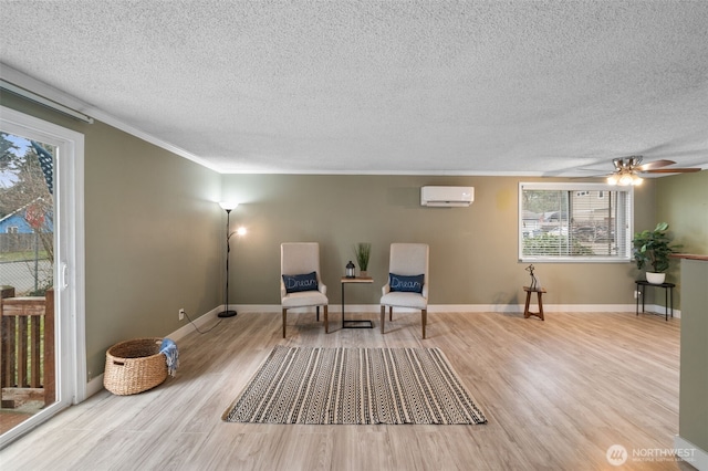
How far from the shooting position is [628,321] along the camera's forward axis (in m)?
4.26

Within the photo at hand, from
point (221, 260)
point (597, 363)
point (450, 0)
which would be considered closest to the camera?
point (450, 0)

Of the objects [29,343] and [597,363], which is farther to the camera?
[597,363]

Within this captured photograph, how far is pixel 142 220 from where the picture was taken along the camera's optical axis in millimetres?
2891

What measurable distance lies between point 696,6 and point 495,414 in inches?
98.4

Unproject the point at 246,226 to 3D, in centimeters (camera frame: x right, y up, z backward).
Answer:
(-176, 15, -465)

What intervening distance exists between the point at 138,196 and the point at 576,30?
3.57 metres

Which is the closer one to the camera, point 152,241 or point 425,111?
point 425,111

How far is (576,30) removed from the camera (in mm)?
1331

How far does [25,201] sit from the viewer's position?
6.44 ft

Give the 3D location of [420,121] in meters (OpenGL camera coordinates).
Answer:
(0.59, 1.00, -2.50)

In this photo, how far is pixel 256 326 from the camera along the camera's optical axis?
4.02 metres

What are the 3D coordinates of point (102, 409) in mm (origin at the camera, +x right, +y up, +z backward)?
(-1910, -1323, -2164)

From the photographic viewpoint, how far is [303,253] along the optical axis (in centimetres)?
425

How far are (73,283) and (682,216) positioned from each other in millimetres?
7538

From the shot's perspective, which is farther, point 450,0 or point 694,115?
point 694,115

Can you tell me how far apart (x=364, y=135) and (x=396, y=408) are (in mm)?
2451

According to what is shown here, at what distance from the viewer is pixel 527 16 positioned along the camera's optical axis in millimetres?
1242

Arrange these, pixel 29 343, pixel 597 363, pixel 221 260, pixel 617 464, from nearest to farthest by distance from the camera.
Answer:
pixel 617 464 → pixel 29 343 → pixel 597 363 → pixel 221 260

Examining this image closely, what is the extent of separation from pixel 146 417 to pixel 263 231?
2.93 metres

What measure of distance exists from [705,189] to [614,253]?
137cm

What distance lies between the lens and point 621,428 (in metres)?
1.97

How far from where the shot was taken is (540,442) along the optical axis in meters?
1.84
